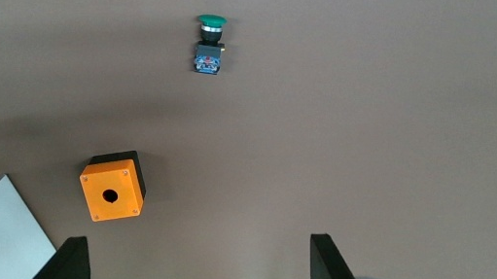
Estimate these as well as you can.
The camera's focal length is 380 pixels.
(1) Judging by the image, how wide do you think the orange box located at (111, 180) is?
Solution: Around 87 millimetres
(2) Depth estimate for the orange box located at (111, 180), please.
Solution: Around 535 millimetres
